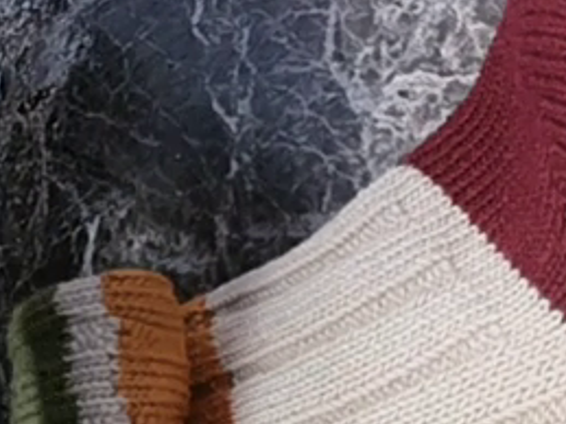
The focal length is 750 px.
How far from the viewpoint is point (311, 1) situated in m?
0.128

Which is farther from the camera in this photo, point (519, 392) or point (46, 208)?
point (46, 208)

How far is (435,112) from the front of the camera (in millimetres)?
107

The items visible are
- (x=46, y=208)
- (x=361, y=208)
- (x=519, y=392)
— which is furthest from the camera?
(x=46, y=208)

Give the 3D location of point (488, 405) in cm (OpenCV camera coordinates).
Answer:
(2.4, 2.1, 8.1)

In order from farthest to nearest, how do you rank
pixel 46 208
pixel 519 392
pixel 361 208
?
pixel 46 208 > pixel 361 208 > pixel 519 392

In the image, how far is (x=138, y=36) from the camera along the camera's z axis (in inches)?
6.02

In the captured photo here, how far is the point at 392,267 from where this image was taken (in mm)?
98

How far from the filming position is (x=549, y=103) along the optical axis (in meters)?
0.080

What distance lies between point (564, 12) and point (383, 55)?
41mm

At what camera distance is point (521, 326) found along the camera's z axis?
0.082m

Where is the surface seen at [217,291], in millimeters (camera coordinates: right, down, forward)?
(-10, 12, 113)

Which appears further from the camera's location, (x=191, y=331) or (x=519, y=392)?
(x=191, y=331)

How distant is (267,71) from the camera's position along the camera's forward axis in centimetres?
12.8

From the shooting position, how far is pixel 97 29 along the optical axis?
0.533 ft

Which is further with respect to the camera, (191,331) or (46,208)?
(46,208)

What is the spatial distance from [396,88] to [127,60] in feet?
0.211

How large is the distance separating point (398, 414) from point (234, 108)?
6.3 centimetres

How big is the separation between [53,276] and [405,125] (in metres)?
0.075

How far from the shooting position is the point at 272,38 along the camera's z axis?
0.130m

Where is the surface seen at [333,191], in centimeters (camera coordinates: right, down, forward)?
(0.8, -0.3, 11.2)

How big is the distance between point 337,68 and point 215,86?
0.084ft
